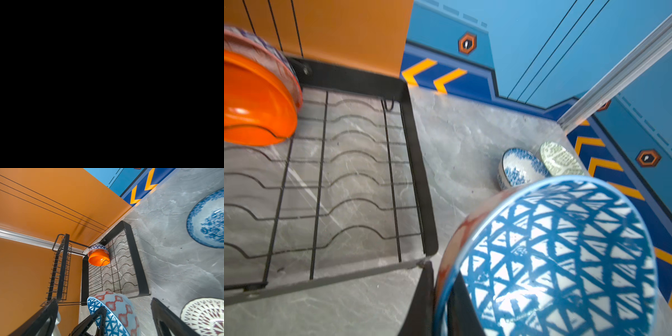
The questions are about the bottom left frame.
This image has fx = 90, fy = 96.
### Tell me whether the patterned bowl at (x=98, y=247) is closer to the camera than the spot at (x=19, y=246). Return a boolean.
True

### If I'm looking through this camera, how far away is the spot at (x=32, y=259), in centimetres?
64.0 centimetres

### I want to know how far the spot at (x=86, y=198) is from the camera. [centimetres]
44.1 centimetres

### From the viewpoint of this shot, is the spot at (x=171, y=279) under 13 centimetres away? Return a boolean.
False

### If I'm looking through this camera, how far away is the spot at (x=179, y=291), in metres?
0.272 metres

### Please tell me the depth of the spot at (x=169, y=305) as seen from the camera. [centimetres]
28.3 centimetres

